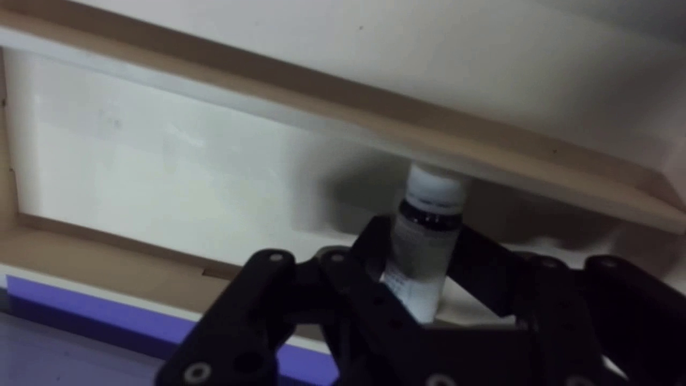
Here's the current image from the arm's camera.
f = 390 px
Would you say pixel column 574, row 337 or pixel column 418, row 64 is farther from the camera?
[1] pixel column 418, row 64 [2] pixel column 574, row 337
1
What's the distance from my viewpoint to pixel column 330, row 44?
[1] 13.3 centimeters [2] 58.3 centimeters [3] 27.8 centimeters [4] 122.3 centimeters
1
How far is pixel column 487, row 331 located from pixel column 572, row 220?
[1] 8.8 centimeters [2] 14.3 centimeters
1
Pixel column 386, row 336 is how far from the camera?
[1] 27.4 centimeters [2] 15.2 centimeters [3] 49.7 centimeters [4] 8.4 centimeters
4
